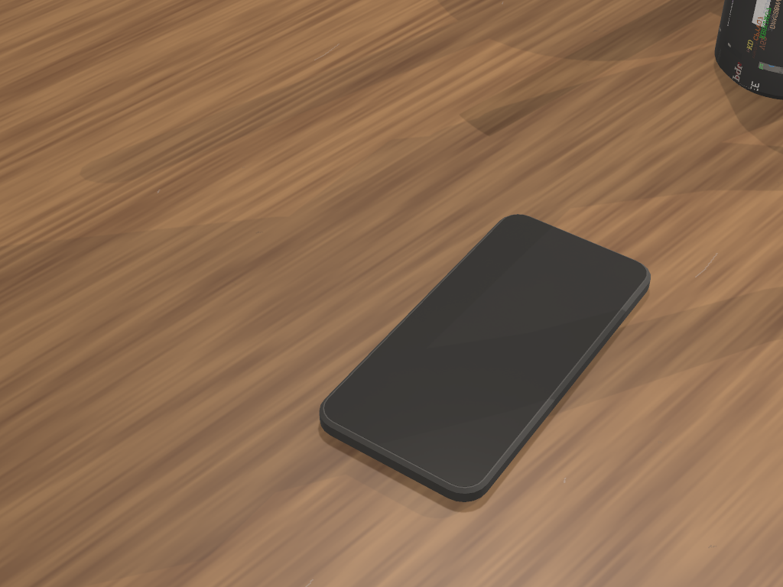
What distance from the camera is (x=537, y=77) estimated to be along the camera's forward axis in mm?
697

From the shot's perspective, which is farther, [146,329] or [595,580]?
[146,329]

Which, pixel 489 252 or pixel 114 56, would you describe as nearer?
pixel 489 252

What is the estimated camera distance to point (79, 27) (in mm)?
733

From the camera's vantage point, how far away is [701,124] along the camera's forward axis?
66.6cm

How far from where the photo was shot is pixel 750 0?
0.654 m

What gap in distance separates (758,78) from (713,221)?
0.109 meters

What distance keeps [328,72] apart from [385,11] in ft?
0.233

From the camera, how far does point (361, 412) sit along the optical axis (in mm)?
508

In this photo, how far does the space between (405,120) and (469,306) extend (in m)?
0.151

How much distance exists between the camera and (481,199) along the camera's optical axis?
62.0 centimetres

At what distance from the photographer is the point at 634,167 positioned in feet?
2.098

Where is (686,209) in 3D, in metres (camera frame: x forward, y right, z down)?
(0.615, 0.140, -0.040)

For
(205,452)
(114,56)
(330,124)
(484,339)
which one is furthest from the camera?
(114,56)

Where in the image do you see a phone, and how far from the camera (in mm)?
(485,356), 531 mm

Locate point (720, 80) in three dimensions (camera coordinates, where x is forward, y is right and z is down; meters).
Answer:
(0.696, 0.177, -0.114)

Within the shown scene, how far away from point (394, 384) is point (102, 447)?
0.117m

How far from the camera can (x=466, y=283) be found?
56.3 cm
